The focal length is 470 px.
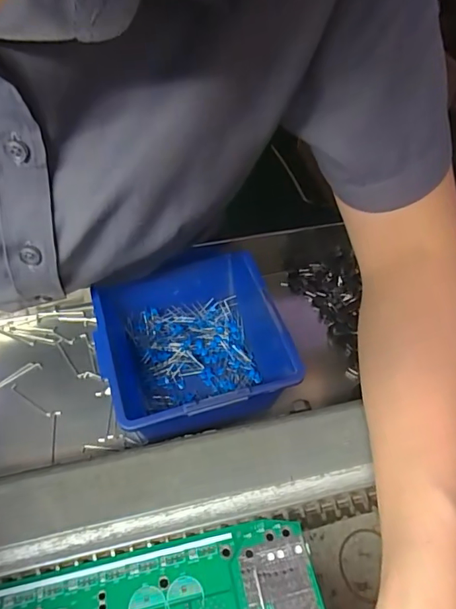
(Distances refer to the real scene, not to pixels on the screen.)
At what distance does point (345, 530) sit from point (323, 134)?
28.1 centimetres

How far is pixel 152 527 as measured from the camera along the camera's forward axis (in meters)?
0.25

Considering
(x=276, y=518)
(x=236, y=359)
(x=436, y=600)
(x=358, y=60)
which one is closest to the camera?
(x=436, y=600)

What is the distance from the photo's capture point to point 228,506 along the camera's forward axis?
255 millimetres

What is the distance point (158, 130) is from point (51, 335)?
219 millimetres

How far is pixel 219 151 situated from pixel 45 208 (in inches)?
3.70

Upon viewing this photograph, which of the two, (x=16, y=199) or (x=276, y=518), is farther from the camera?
(x=276, y=518)

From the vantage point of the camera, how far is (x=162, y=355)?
0.36 metres

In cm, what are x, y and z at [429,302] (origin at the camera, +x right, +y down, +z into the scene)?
(11.4, -0.1, 26.7)

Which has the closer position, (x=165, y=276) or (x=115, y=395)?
(x=115, y=395)

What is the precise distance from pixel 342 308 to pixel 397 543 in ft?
0.69

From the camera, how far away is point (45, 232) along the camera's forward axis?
24.4 centimetres

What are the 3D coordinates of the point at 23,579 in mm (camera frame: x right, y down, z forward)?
(-104, 140, 240)

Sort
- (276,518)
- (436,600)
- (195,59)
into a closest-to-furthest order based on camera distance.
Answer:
(436,600) → (195,59) → (276,518)

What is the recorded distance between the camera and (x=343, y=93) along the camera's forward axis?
24.5 centimetres

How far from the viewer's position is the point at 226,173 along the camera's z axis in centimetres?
25.4

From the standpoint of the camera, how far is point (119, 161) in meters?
0.23

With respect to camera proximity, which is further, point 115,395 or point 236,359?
point 236,359

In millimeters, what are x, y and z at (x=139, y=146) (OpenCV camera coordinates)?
(-44, -77, 230)

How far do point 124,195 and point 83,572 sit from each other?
0.638 ft

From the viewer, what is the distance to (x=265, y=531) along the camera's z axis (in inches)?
10.09

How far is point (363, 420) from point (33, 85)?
0.24 metres

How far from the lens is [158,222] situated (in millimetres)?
261
